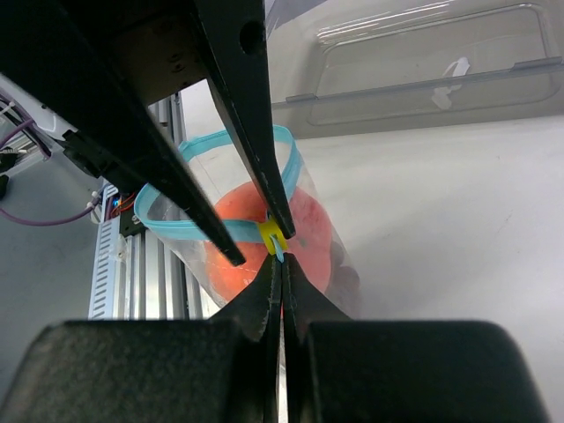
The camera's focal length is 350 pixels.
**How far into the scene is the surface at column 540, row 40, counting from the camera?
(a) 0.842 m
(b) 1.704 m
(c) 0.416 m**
c

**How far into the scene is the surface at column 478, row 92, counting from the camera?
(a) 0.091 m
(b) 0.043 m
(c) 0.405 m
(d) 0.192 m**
c

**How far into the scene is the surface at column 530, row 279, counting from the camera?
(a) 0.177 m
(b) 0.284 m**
b

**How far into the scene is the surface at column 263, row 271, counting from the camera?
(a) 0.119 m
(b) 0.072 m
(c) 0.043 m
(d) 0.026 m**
a

